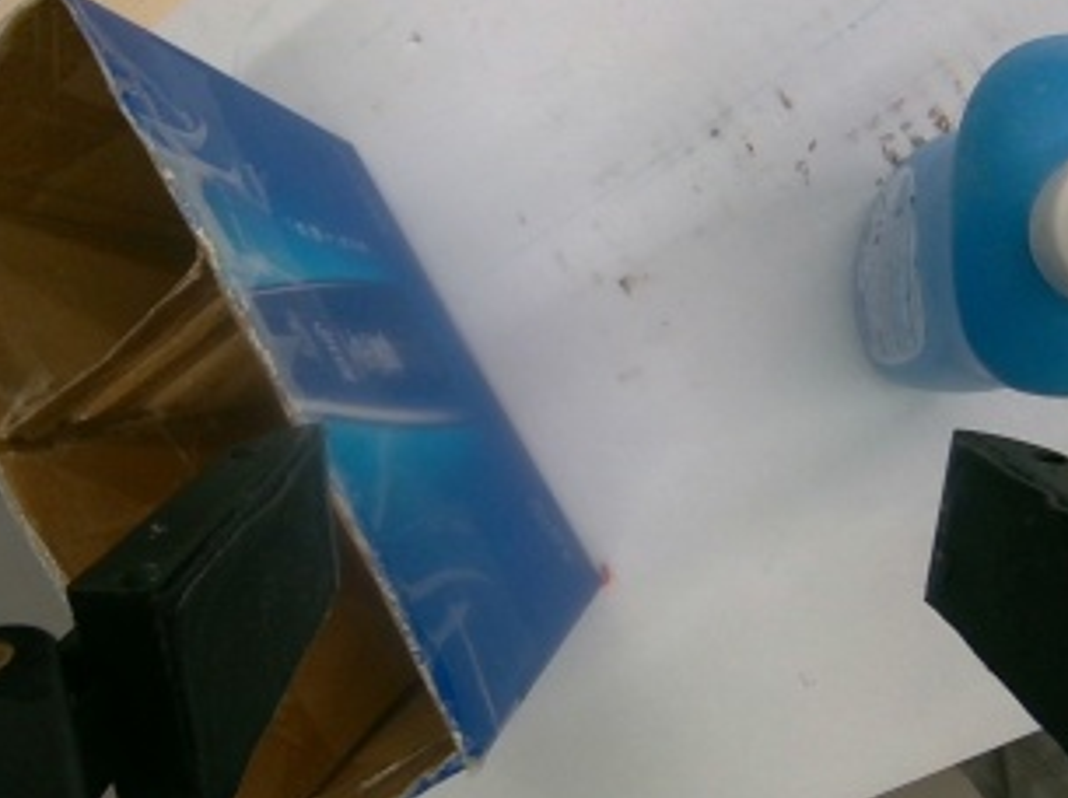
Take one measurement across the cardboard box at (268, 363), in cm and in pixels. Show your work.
Actual size ≈ 18.2 cm
Opposite edges: (12, 510), (422, 275)
Apparent size = √((422 - 12)² + (510 - 275)²) = 473 px
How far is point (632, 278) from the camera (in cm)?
34.6
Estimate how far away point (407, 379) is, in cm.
27.9
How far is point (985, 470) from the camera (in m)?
0.088
